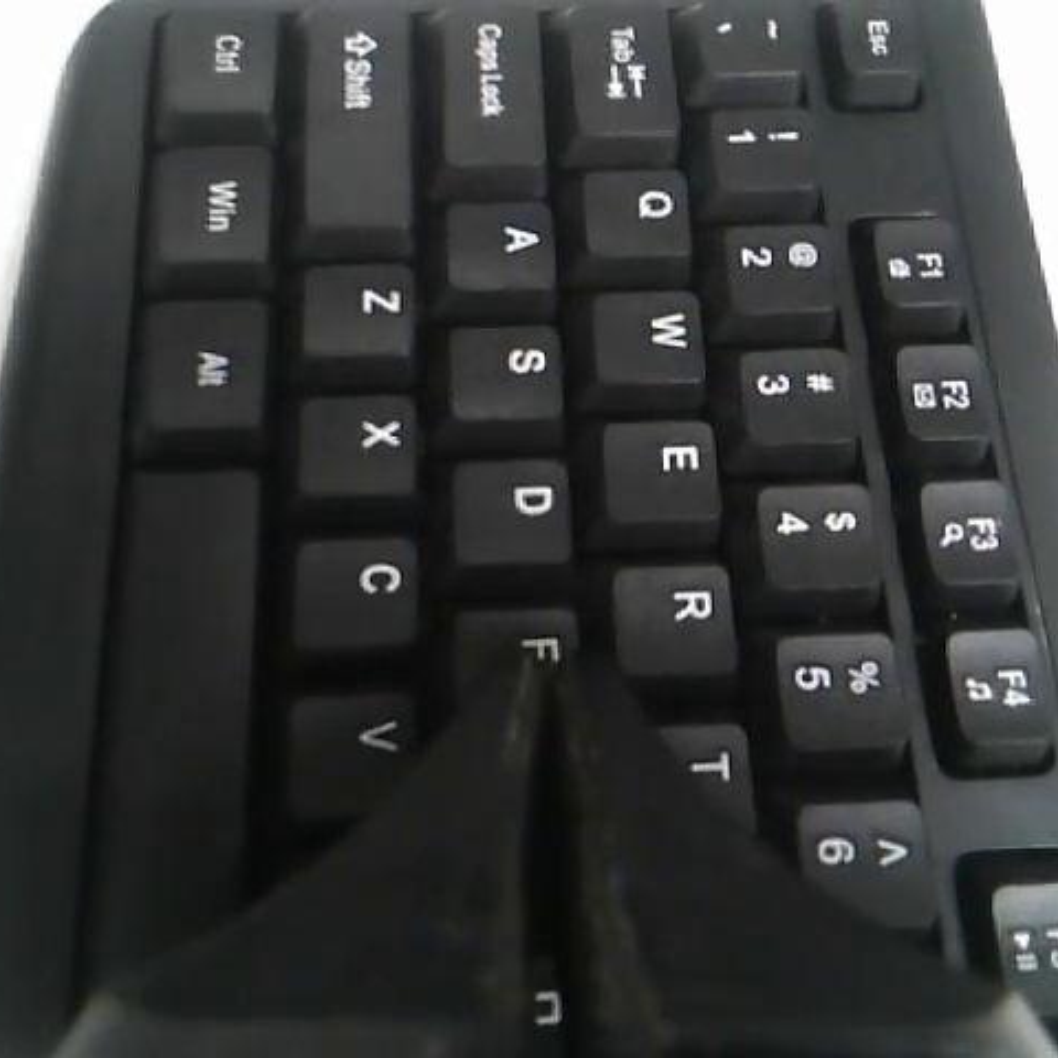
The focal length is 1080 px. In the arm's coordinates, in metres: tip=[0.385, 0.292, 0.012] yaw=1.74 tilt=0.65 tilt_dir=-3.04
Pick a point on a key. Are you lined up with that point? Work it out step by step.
Key: at (212, 197)
Spot straight below the gripper: (542, 791)
Gap right in the picture ≈ -0.046 m
Gap up in the picture ≈ 0.078 m
Picture right, in the arm's axes = (cos(yaw), sin(yaw)) = (cos(1.74), sin(1.74)) = (-0.168, 0.986)
Picture up, in the arm's axes = (-sin(yaw), cos(yaw)) = (-0.986, -0.168)
Move = gap right × picture right + gap up × picture up = -0.046 × (-0.168, 0.986) + 0.078 × (-0.986, -0.168) = (-0.069, -0.058) m
New position = tip + move = (0.385, 0.292) + (-0.069, -0.058) = (0.316, 0.234) m
Length of the move = √((-0.069)² + (-0.058)²) = 0.090 m
Lined up (within 0.02 m)? 0.090 ≥ 0.02, so no
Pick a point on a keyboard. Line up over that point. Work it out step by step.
Keyboard: at (452, 331)
Spot straight below the gripper: (542, 791)
Gap right in the picture ≈ -0.012 m
Gap up in the picture ≈ 0.058 m
Picture right, in the arm's axes = (cos(yaw), sin(yaw)) = (cos(1.74), sin(1.74)) = (-0.168, 0.986)
Picture up, in the arm's axes = (-sin(yaw), cos(yaw)) = (-0.986, -0.168)
Move = gap right × picture right + gap up × picture up = -0.012 × (-0.168, 0.986) + 0.058 × (-0.986, -0.168) = (-0.055, -0.022) m
New position = tip + move = (0.385, 0.292) + (-0.055, -0.022) = (0.330, 0.270) m
Length of the move = √((-0.055)² + (-0.022)²) = 0.059 m
Lined up before moving (within 0.02 m)? 0.059 ≥ 0.02, so no
